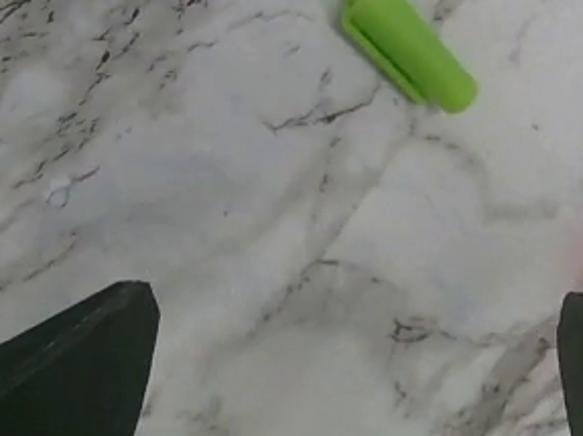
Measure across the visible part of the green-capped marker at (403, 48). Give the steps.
Real size: about 1.6 cm
Edges: (380, 69), (429, 26)
Apparent size = sqrt((429 - 380)^2 + (69 - 26)^2) = 65 px
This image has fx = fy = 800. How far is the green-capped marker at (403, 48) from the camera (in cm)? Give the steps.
Distance from the camera = focal length * real size / apparent size = 800 * 1.6 / 65 = 19.7 cm
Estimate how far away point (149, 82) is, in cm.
17.5
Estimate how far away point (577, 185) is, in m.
0.236
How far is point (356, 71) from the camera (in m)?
0.195
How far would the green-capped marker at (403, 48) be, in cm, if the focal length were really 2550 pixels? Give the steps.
Distance from the camera = focal length * real size / apparent size = 2550 * 1.6 / 65 = 62.8 cm
